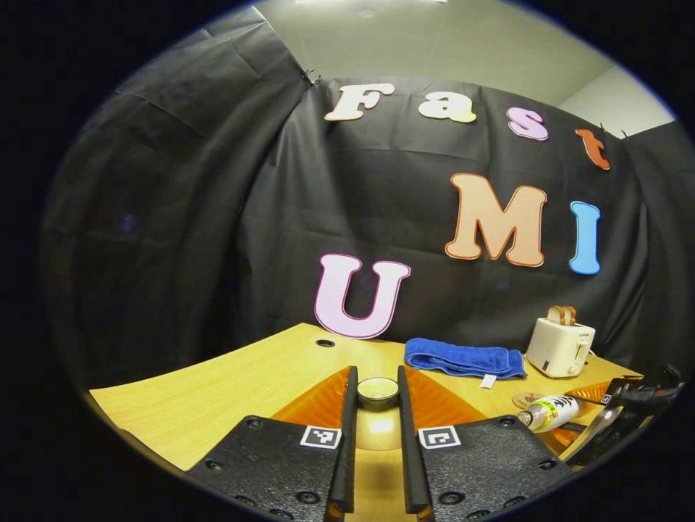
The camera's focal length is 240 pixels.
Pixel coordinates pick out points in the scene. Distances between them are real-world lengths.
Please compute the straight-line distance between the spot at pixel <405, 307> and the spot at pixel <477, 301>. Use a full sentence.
The actual distance between the spot at pixel <405, 307> and the spot at pixel <477, 301> is close to 0.221 metres.
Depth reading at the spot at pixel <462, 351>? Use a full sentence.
The distance between the lens and the spot at pixel <462, 351> is 0.516 metres.
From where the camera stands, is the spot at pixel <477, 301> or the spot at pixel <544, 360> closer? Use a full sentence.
Out of the spot at pixel <477, 301> and the spot at pixel <544, 360>, closest to the camera is the spot at pixel <544, 360>.
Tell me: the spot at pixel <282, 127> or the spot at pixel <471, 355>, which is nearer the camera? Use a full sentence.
The nearer to the camera, of the spot at pixel <282, 127> and the spot at pixel <471, 355>, is the spot at pixel <471, 355>.
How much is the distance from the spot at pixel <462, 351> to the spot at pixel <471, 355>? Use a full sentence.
The 3D distance between the spot at pixel <462, 351> and the spot at pixel <471, 355> comes to 0.032 metres.
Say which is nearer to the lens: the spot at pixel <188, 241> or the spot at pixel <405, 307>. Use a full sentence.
Between the spot at pixel <405, 307> and the spot at pixel <188, 241>, the nearer to the camera turns out to be the spot at pixel <188, 241>.
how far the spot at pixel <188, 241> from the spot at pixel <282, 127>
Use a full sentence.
Going straight from the spot at pixel <188, 241> to the spot at pixel <282, 127> covers 0.631 metres.
